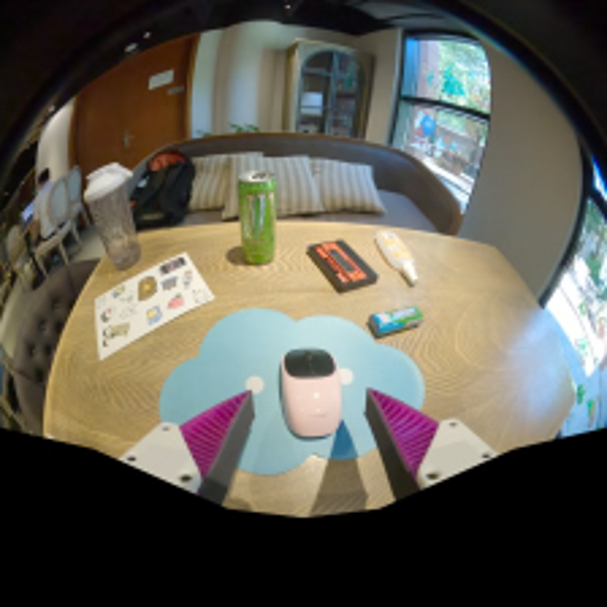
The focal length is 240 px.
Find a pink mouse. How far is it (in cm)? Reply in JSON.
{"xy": [310, 383], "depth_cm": 22.8}
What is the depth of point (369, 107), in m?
1.84
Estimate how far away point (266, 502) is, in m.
0.16
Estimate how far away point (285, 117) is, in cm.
196.7
